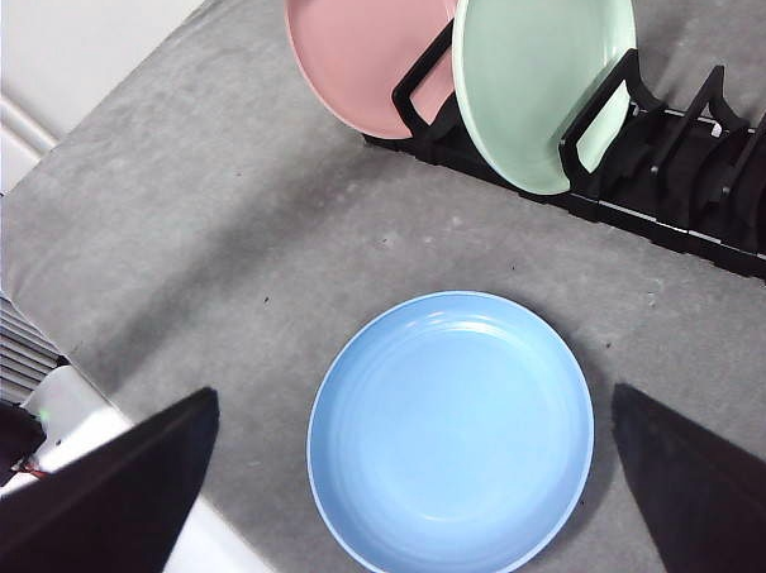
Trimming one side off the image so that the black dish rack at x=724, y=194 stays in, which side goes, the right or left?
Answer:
Left.
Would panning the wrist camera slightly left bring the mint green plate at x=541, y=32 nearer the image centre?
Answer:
No.
